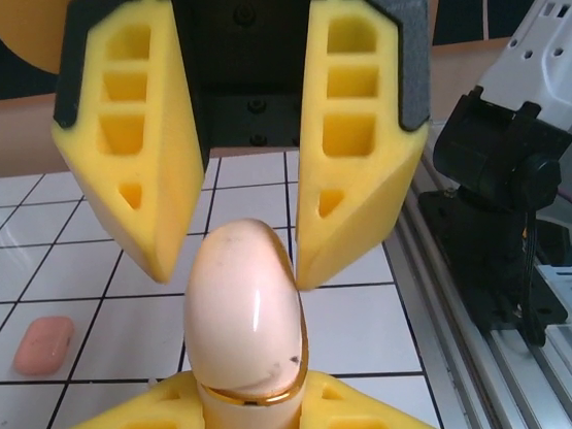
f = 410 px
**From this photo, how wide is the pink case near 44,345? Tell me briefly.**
The pink case near 44,345: about 0.046 metres.

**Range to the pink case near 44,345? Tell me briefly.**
0.367 metres from the camera.

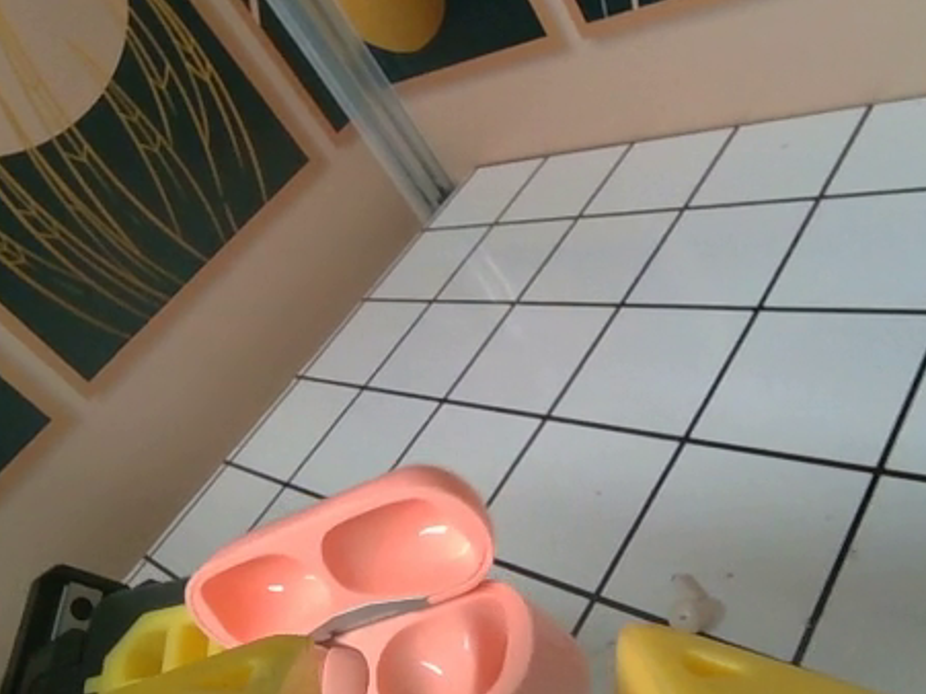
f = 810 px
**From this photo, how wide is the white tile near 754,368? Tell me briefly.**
The white tile near 754,368: about 0.091 metres.

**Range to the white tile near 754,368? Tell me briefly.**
0.443 metres from the camera.

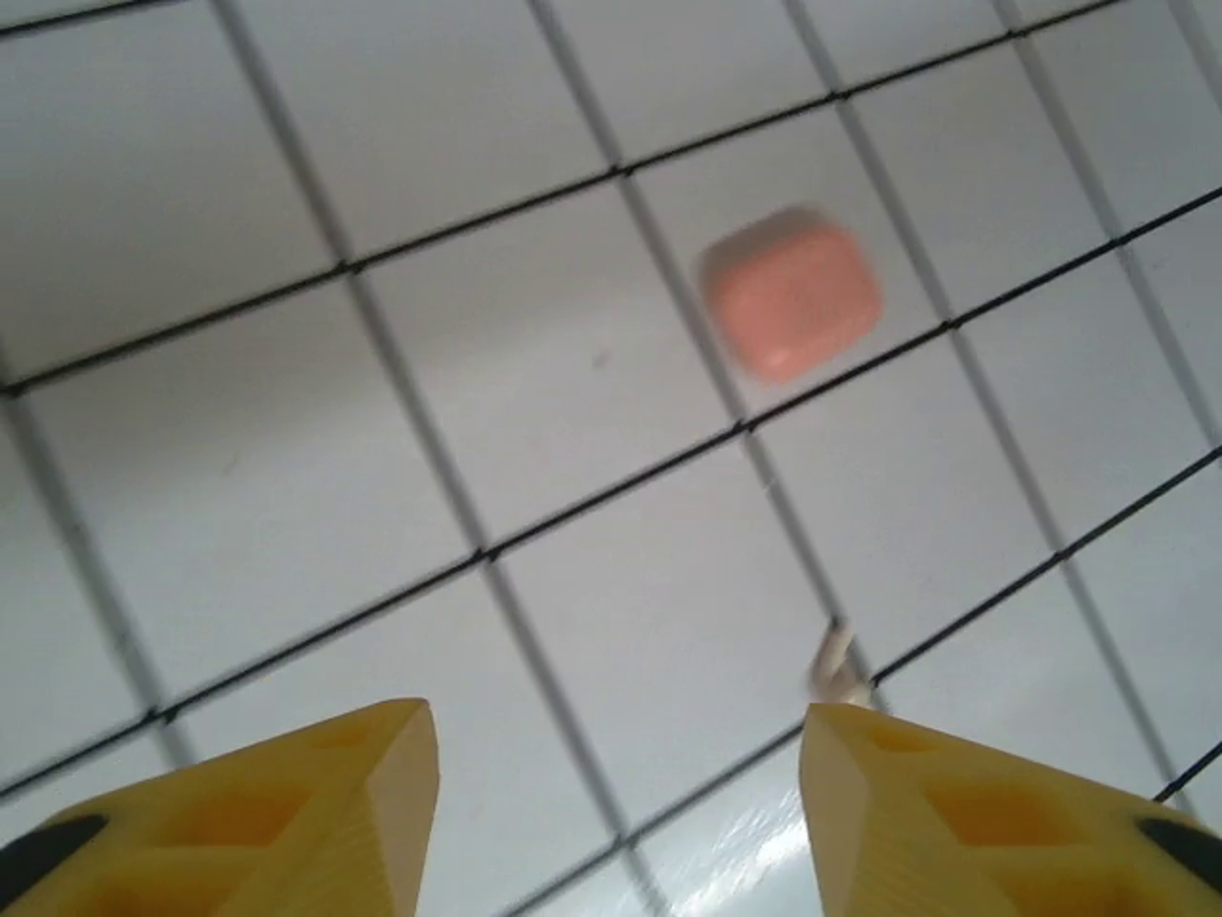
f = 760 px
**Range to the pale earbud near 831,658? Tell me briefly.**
0.260 metres from the camera.

